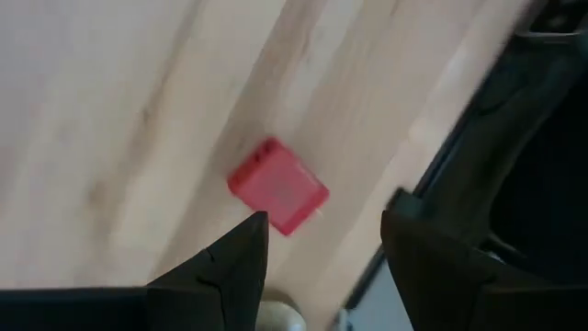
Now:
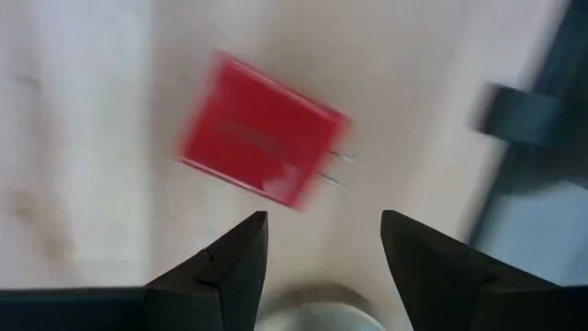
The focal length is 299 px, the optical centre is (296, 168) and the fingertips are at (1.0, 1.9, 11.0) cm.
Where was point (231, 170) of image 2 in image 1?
[255, 203]
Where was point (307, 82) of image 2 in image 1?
[313, 159]
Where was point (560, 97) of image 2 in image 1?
[425, 200]
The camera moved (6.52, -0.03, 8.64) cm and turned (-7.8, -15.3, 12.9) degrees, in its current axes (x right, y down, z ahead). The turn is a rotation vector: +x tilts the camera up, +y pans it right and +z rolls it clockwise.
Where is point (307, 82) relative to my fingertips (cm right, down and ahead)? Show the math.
Match in image 1: (313, 159)
Lens distortion: small
Without the rotation = (313, 159) rotated by (7.8, 15.3, -12.9) degrees = (389, 103)
Parallax in x = 389 − 307 = 82 px
Pixels from centre = 389 − 296 = 93 px
Depth = (focal length × move right − pixels from centre × move ahead) / parallax = (299 × 6.52 − 93 × 8.64) / 82 = (1949.48 − 803.52) / 82 = 1145.96 / 82 = 14.0 cm
Right of the camera = (x − centre x) × depth / focal length = (307 − 296) × 14.0 / 299 = 0.5 cm
Down from the camera = (y − centre y) × depth / focal length = (82 − 168) × 14.0 / 299 = -4.0 cm
Offset = (right, down, depth) − fingertips = (0.5, -4.0, 14.0) − (1.0, 1.9, 11.0) = (-0.5, -5.9, 3.0) cm
Between the fingers? no
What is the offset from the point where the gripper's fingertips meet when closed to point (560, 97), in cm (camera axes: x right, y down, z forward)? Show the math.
Match in image 1: (425, 200)
Lens distortion: small, but the shift is too small to rely on once the turn is undone
Estimated depth ≈ 17.2 cm
Right of the camera ≈ 15.4 cm
Down from the camera ≈ -4.2 cm
Offset = (right, down, depth) − fingertips = (15.4, -4.2, 17.2) − (1.0, 1.9, 11.0) = (14.4, -6.1, 6.2) cm
Between the fingers? no
